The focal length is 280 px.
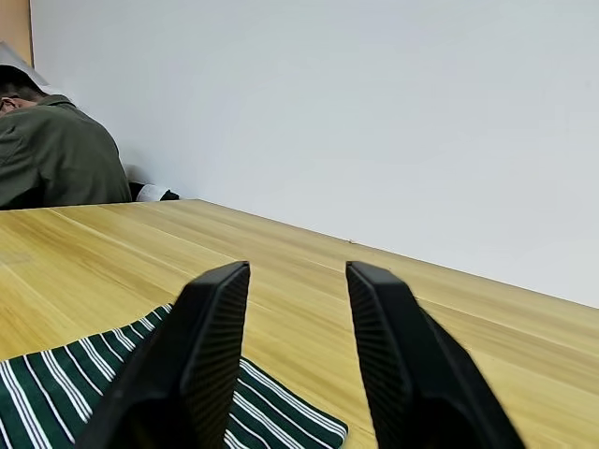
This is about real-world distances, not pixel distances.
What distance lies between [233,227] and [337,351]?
1.751 ft

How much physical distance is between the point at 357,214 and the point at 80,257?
0.641 meters

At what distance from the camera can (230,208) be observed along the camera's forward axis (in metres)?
1.038

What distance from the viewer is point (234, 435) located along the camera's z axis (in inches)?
9.86

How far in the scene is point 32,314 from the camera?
1.202ft

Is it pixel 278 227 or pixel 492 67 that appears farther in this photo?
pixel 278 227

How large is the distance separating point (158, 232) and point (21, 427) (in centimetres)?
53.6

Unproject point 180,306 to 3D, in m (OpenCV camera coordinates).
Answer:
(-0.029, 0.015, 0.069)

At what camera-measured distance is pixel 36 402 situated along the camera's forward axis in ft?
0.810

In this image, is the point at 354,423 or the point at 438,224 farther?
the point at 438,224

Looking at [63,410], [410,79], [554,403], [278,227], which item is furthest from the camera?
[278,227]

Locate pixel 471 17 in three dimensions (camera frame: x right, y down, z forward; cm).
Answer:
(34.5, -45.5, 56.7)

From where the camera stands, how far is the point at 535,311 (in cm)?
52.9

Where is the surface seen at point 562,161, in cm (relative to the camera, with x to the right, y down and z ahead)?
(50.7, -15.8, 54.5)

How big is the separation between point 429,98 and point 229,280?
2.372 feet

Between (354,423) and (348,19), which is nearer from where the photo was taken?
(354,423)

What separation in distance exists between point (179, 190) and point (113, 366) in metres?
1.009

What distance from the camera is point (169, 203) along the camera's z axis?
39.59 inches

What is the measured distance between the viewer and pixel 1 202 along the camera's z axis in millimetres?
788

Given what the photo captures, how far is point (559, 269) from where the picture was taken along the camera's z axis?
58.7cm

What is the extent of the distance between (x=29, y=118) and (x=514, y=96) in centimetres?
124.7

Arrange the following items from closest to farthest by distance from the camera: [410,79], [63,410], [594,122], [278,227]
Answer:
1. [63,410]
2. [594,122]
3. [410,79]
4. [278,227]

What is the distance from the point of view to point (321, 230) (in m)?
0.867
